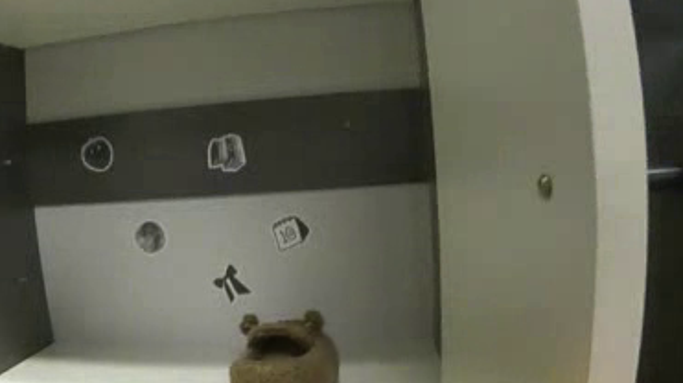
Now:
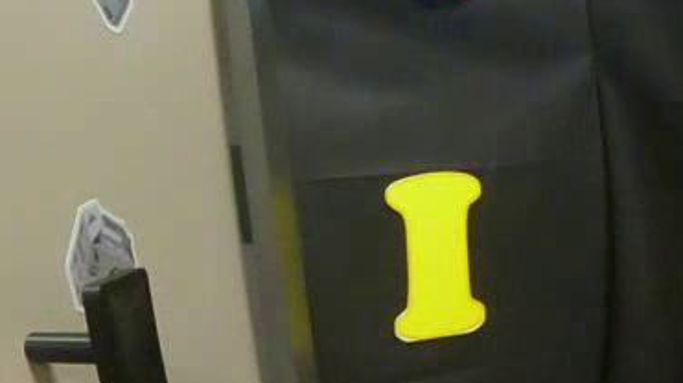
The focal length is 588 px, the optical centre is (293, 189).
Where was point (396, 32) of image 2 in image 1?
hidden
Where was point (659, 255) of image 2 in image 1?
out of view
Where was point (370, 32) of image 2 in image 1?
out of view
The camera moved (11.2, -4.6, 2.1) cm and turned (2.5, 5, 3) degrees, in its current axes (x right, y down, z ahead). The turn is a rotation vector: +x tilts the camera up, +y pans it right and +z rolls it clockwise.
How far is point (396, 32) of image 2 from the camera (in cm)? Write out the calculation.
In image 1: hidden, so can't triangulate
Estimated depth ≈ 98.6 cm
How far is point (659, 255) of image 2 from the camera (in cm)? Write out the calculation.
In image 1: out of view, so can't triangulate
Estimated depth ≈ 85.1 cm
